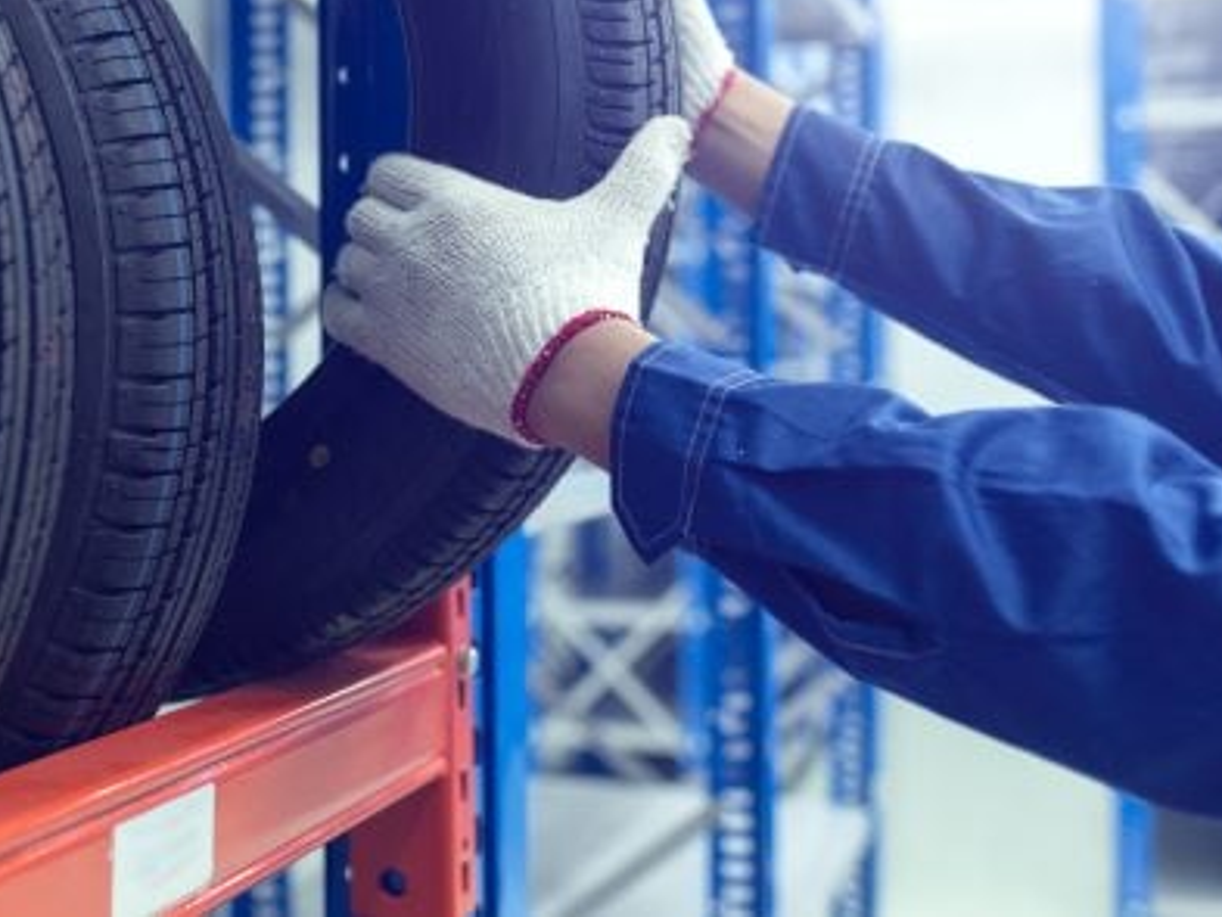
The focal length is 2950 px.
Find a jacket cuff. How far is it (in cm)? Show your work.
Position in the image: (666, 442)
Opposite edges: (642, 557), (688, 346)
Size in pixels = √((688 − 642)² + (557 − 346)²) = 216 px
Real size ≈ 10.9 cm
Distance = focal length × real size ÷ size in pixels = 2950 × 10.9 ÷ 216 = 148.9 cm
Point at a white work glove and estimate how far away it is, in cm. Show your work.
Position in the image: (492, 275)
Opposite edges: (334, 337), (679, 181)
Size in pixels = √((679 − 334)² + (337 − 181)²) = 379 px
Real size ≈ 19.2 cm
Distance = focal length × real size ÷ size in pixels = 2950 × 19.2 ÷ 379 = 149.4 cm
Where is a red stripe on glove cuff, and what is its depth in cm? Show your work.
Position in the image: (545, 368)
Opposite edges: (511, 427), (595, 312)
Size in pixels = √((595 − 511)² + (427 − 312)²) = 142 px
Real size ≈ 7.2 cm
Distance = focal length × real size ÷ size in pixels = 2950 × 7.2 ÷ 142 = 149.6 cm
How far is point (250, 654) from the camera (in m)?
1.542
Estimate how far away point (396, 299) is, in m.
1.529
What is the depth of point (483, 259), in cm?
148.3
